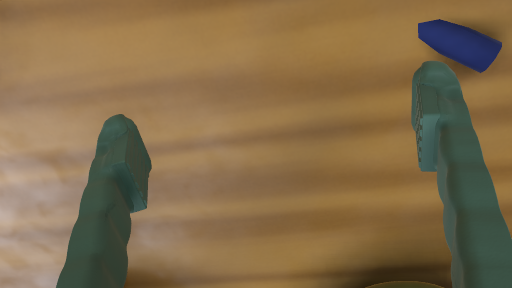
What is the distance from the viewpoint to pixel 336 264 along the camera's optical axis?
30.7 centimetres

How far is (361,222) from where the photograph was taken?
11.06 inches

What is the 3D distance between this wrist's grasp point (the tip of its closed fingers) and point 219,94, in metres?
0.063

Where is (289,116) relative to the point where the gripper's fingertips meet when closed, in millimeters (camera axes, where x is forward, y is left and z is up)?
(59, -14, 6)

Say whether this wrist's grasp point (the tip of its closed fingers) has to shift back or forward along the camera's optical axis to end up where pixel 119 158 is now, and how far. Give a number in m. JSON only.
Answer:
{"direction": "back", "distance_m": 0.030}

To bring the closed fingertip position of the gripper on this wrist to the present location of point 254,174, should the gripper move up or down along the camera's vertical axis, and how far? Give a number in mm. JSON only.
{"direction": "down", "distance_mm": 33}

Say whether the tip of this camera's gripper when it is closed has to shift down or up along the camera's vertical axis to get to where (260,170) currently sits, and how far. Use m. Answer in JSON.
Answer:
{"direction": "down", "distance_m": 0.030}

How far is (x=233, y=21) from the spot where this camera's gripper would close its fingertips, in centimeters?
6.6

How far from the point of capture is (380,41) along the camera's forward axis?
20.8cm

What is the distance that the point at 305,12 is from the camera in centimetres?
20.1

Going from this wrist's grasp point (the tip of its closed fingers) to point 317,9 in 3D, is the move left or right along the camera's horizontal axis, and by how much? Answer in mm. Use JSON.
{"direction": "right", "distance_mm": 26}

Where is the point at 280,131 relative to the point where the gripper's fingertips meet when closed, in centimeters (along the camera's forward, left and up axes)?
(6.5, -0.8, -0.4)

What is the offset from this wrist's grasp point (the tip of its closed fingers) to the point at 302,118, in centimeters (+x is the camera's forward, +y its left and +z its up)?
(5.9, -2.2, 0.4)

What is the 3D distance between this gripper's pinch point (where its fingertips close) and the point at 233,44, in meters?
0.061

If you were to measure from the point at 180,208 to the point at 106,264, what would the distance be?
17.2 cm

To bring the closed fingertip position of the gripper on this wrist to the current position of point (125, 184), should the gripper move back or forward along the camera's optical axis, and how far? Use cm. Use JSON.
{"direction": "back", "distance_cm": 2.7}

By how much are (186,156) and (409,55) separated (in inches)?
6.01

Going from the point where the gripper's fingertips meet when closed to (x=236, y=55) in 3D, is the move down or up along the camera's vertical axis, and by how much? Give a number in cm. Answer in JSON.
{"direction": "up", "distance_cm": 3.9}

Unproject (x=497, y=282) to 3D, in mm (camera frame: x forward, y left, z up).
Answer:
(75, -48, -28)

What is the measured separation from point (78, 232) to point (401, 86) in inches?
7.36
